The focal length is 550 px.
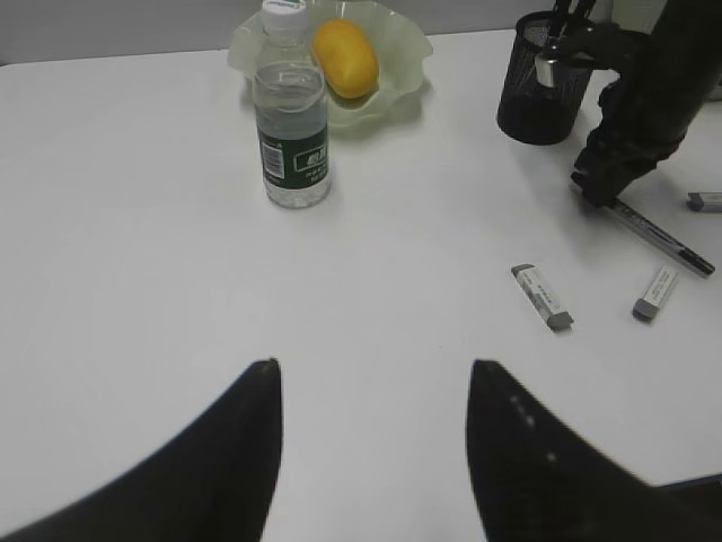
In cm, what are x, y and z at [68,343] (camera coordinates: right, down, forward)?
(-20.5, 6.4, 39.2)

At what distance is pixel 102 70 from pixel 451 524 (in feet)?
1.92

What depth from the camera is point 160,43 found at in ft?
2.12

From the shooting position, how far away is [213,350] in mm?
391

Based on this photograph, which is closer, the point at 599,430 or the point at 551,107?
the point at 599,430

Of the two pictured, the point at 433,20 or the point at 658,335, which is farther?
the point at 433,20

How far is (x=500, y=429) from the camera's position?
9.5 cm

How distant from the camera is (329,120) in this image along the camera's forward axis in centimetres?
55.6

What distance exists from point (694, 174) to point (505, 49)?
0.27m

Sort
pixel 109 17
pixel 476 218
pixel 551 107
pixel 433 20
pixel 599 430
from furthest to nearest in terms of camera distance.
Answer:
pixel 433 20
pixel 109 17
pixel 551 107
pixel 476 218
pixel 599 430

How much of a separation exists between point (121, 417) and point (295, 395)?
110 millimetres

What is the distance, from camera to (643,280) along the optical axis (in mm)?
446

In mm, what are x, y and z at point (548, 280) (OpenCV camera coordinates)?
(149, 22, 443)

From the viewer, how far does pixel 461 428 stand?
14.08 inches

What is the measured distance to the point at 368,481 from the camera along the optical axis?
1.095 feet

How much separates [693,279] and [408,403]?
259 millimetres

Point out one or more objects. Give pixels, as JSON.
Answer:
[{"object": "black wire-mesh pen holder", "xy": [544, 79]}]

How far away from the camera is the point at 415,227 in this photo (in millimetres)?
477
